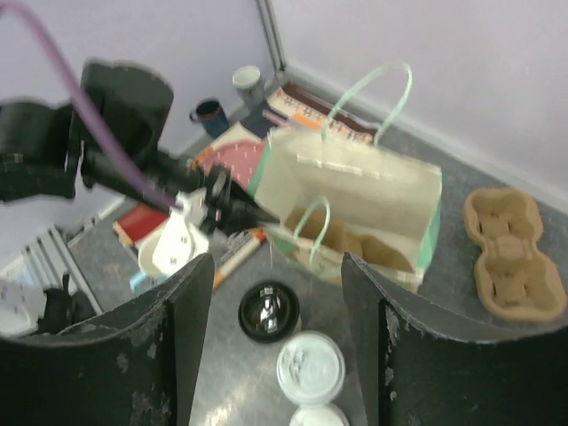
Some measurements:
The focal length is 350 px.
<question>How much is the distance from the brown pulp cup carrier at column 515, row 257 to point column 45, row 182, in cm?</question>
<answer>59 cm.</answer>
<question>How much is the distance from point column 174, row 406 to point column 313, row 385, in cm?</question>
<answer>39 cm.</answer>
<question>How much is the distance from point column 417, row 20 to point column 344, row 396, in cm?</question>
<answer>62 cm.</answer>
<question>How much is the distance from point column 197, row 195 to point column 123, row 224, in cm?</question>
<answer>56 cm.</answer>
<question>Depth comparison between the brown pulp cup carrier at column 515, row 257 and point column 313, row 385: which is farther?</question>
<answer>The brown pulp cup carrier at column 515, row 257.</answer>
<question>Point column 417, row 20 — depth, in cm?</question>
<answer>59 cm.</answer>
